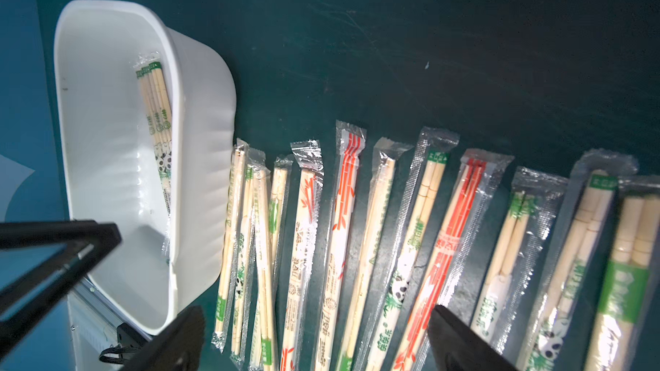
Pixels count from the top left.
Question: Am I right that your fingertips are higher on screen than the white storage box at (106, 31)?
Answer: No.

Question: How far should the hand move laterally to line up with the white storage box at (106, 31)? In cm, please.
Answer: Left by 17.9 cm.

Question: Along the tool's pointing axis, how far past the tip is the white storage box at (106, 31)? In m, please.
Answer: 0.180 m.

